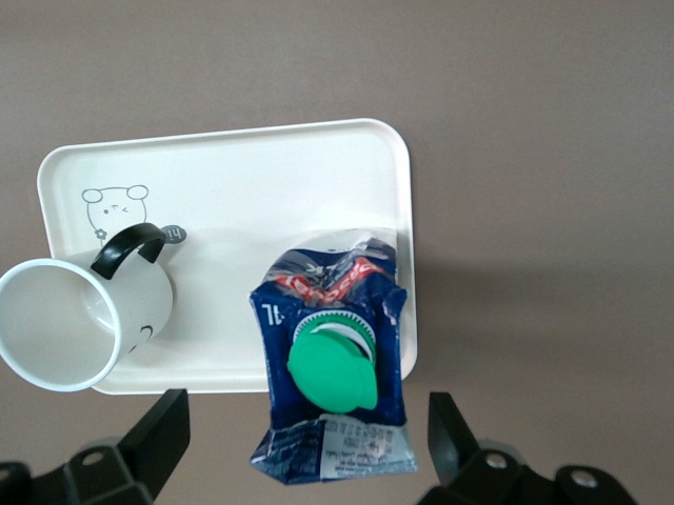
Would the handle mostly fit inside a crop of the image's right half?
no

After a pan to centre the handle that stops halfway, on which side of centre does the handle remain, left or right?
left

